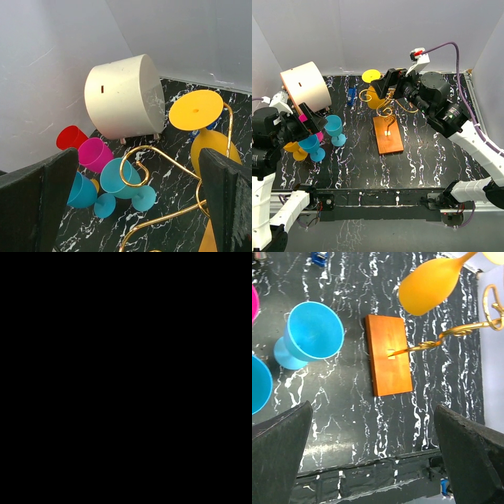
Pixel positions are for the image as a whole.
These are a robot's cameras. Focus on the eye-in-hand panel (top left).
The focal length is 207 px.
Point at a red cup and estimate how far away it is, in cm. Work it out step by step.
Pixel: (70, 137)
Edge pixels: (60, 149), (80, 129)
Size in the image = √((80 − 60)² + (149 − 129)²) = 28 px
Real size ≈ 8.3 cm
Distance from the camera = focal length × real size / size in the image = 207 × 8.3 / 28 = 61.4 cm
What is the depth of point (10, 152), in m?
0.652
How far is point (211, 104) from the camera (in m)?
0.274
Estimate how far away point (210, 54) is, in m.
0.676
